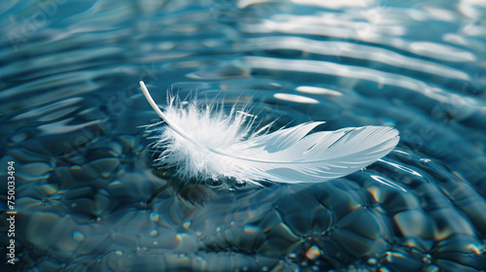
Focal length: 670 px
Question: How far from the camera would you say the white feather is? No need to be exact.
Answer: around 0.30 m

Question: How wide should I open the fingers to get around the white feather? No need to be exact.
Answer: around 0.03 m

